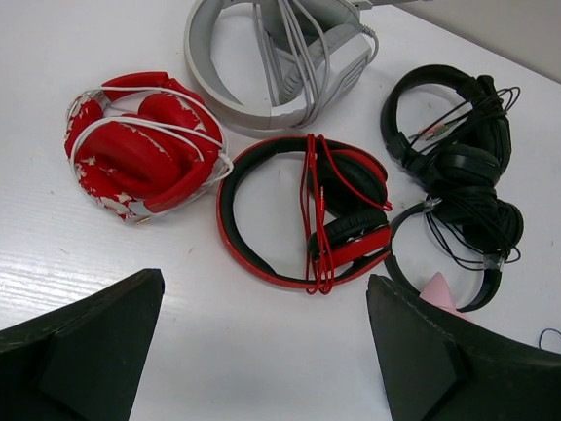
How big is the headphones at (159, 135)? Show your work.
Actual span ≈ 13.1 cm
Edges: (75, 176), (208, 112)
Span in pixels = sqrt((208 - 75)^2 + (176 - 112)^2) = 148 px
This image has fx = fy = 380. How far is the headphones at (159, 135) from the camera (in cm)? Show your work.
Depth = focal length * actual span / span in pixels = 380 * 13.1 / 148 = 33.6 cm
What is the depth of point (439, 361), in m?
0.081
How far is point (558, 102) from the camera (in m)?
0.637
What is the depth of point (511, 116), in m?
0.593
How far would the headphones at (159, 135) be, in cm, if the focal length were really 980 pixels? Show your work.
Depth = focal length * actual span / span in pixels = 980 * 13.1 / 148 = 86.7 cm
